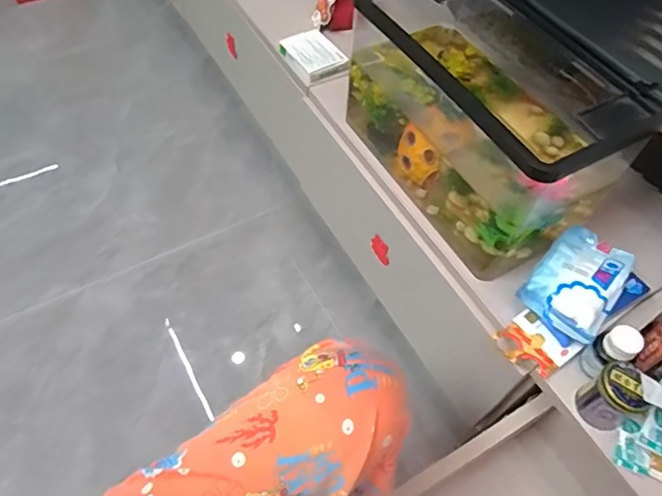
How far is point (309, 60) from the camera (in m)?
0.87
